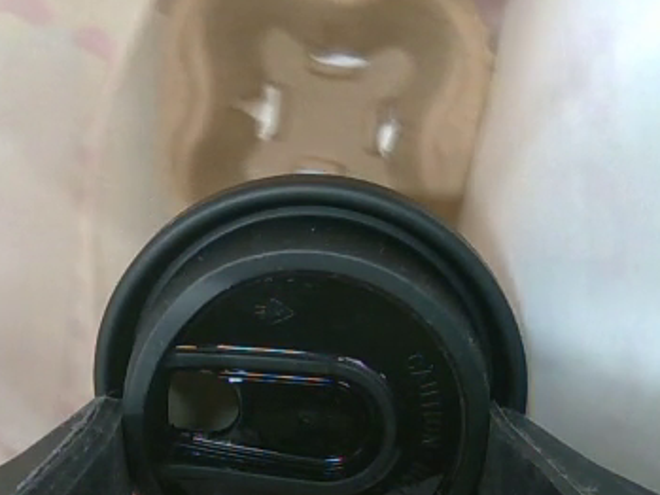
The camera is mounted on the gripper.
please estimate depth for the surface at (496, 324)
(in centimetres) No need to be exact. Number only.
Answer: 14
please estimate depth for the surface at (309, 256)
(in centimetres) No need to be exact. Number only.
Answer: 13
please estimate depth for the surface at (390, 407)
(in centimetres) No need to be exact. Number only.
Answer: 13
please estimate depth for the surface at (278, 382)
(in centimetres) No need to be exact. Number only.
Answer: 14
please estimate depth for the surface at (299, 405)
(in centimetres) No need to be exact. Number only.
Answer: 14
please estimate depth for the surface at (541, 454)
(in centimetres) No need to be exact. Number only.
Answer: 11
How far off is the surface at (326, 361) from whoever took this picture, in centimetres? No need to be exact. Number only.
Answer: 13
